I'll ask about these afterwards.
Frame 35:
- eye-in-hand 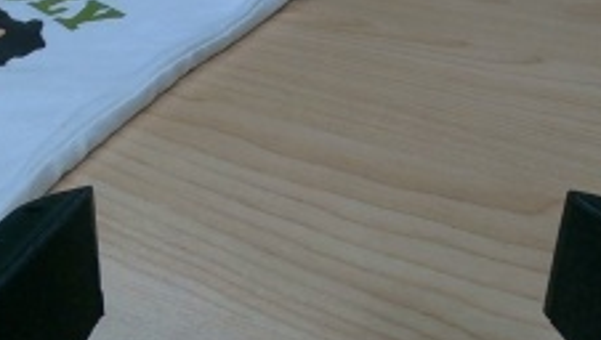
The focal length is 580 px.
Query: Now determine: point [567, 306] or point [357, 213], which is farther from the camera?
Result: Point [357, 213].
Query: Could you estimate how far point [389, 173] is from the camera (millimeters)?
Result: Approximately 197 mm.
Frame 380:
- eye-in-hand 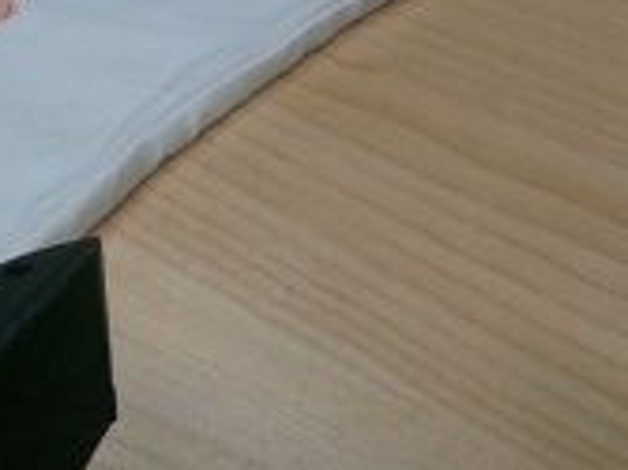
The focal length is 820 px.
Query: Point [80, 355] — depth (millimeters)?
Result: Approximately 88 mm.
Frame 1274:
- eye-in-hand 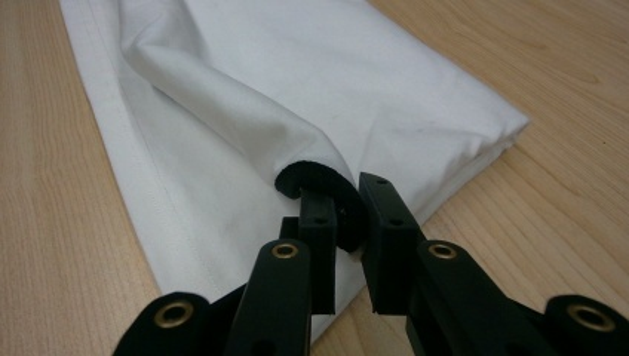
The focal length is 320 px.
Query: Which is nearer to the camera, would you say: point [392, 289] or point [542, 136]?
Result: Point [392, 289].
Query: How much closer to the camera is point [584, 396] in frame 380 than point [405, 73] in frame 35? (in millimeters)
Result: 105 mm.
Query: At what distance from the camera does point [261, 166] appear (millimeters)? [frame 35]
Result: Approximately 197 mm.
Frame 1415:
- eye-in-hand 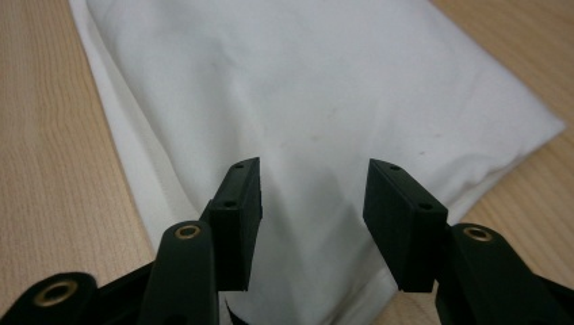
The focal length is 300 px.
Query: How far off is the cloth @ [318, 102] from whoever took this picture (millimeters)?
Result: Approximately 144 mm.
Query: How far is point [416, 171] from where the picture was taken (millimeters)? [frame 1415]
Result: Approximately 117 mm.
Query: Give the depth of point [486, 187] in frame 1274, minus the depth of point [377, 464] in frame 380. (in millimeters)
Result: 30 mm.
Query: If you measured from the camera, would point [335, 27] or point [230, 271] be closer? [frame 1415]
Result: Point [230, 271].
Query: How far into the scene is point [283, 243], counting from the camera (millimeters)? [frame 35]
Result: Approximately 170 mm.
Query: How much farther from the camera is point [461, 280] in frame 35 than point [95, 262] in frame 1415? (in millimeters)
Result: 58 mm.
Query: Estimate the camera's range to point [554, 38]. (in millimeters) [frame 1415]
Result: Approximately 191 mm.
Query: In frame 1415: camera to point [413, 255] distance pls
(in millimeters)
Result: Approximately 70 mm.
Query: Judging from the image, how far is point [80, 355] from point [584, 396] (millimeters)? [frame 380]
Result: Approximately 94 mm.
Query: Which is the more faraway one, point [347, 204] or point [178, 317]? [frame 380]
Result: Point [347, 204].
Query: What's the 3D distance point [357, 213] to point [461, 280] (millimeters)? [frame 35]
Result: Approximately 37 mm.
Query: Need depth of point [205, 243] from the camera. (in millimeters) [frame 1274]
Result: Approximately 138 mm.
